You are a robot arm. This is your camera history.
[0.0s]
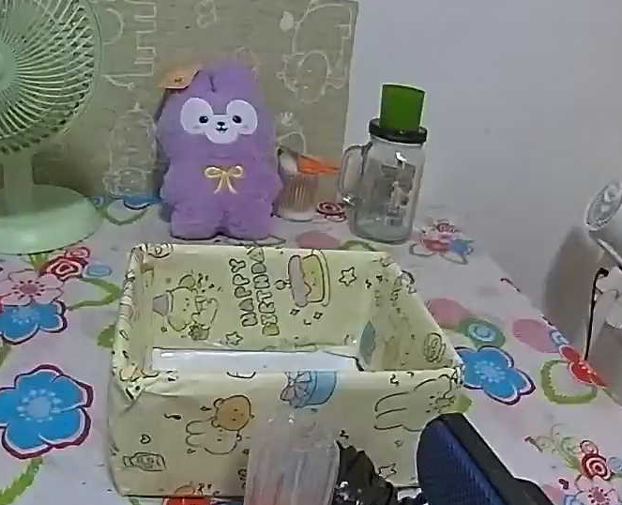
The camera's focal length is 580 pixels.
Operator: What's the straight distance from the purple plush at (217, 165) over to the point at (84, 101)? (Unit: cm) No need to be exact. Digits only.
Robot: 17
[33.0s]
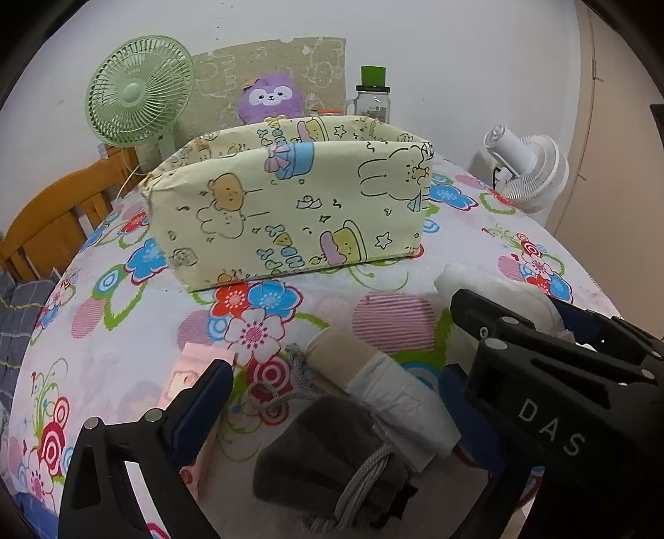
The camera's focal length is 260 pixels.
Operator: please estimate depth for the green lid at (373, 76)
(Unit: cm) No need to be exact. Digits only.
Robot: 38
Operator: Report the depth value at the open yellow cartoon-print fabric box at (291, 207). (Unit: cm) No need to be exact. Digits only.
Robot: 15
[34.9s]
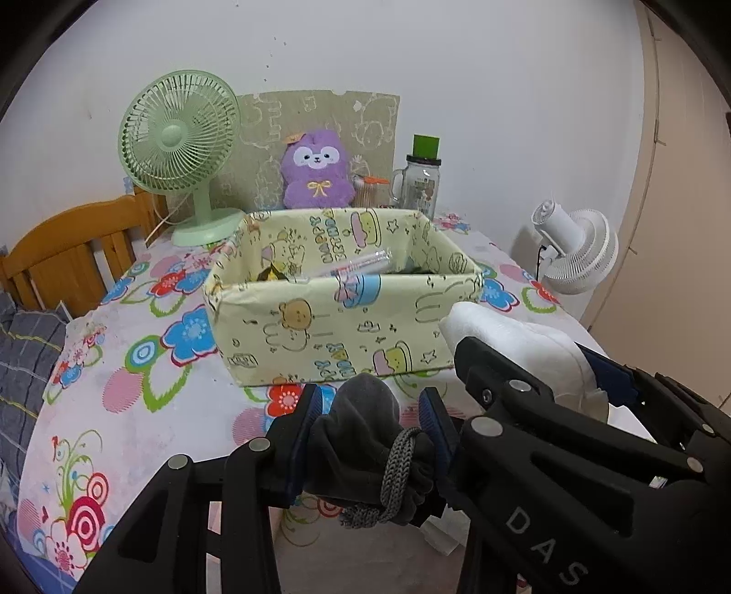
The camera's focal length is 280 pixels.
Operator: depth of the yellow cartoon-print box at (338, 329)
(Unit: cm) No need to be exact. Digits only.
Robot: 19
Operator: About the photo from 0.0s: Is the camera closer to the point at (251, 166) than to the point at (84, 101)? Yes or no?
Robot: no
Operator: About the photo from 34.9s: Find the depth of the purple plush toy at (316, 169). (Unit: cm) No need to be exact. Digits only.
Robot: 47
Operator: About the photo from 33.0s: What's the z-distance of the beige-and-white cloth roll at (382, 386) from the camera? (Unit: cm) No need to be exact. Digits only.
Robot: 12
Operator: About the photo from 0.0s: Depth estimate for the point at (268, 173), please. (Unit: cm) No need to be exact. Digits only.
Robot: 67
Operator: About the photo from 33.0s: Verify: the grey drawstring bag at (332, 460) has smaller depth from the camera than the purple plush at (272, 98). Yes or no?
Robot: yes
